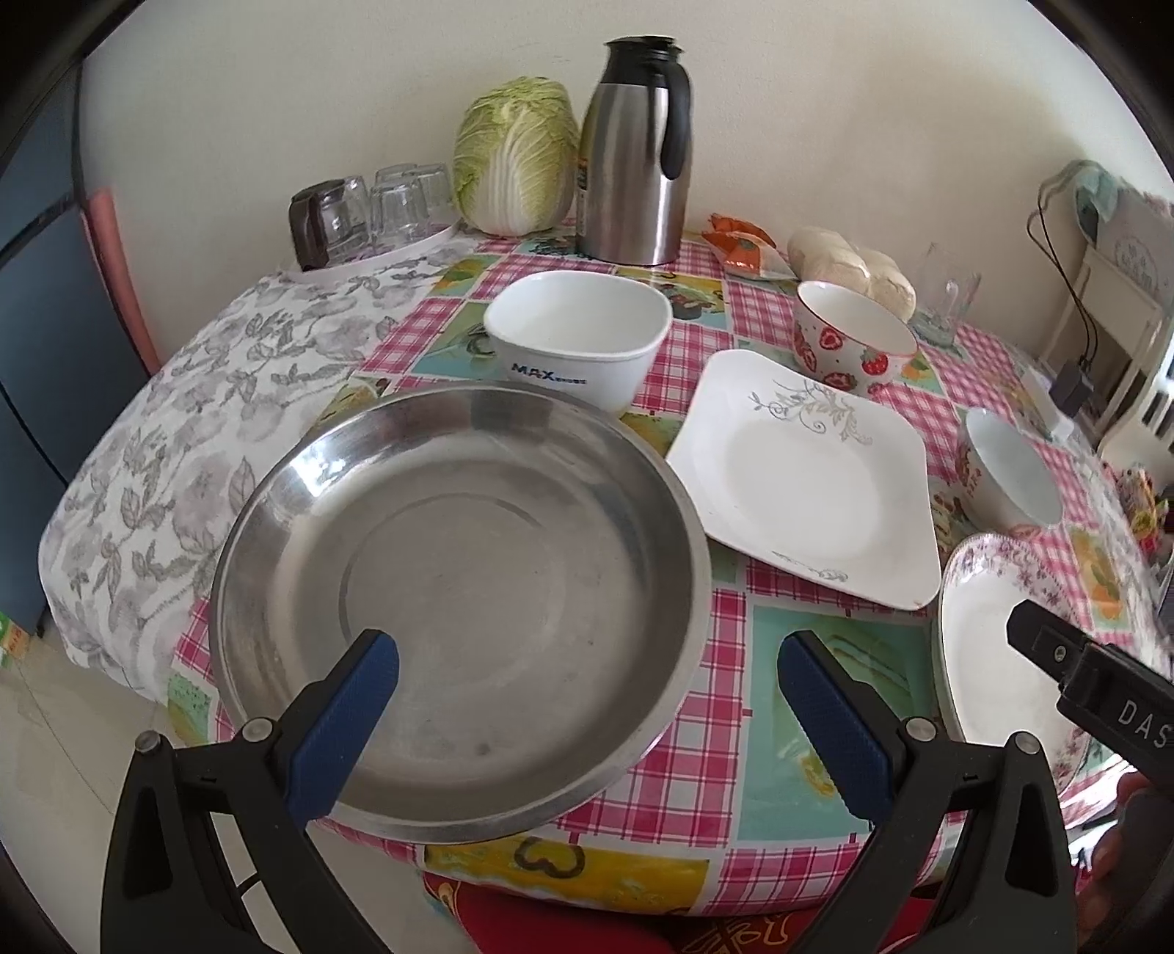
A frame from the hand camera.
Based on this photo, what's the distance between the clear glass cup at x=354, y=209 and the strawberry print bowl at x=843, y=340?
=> 23.6 inches.
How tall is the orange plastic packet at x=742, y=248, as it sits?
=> 1.8 inches.
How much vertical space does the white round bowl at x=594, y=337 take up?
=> 2.4 inches.
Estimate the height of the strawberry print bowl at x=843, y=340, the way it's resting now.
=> 2.4 inches.
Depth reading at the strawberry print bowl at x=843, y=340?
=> 10.6 inches.
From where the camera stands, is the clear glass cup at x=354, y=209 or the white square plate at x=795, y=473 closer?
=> The white square plate.
